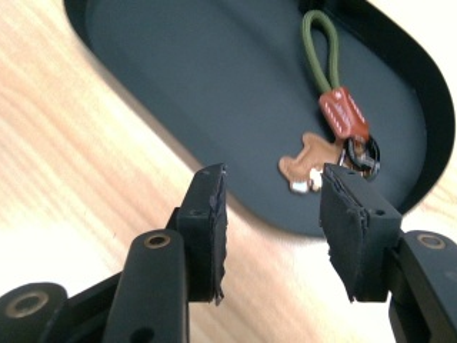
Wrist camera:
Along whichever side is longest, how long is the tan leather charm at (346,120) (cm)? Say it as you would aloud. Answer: Four centimetres
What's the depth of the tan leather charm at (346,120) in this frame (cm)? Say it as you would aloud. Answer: Twenty centimetres
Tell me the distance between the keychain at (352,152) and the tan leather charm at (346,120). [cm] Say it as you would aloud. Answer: Two centimetres
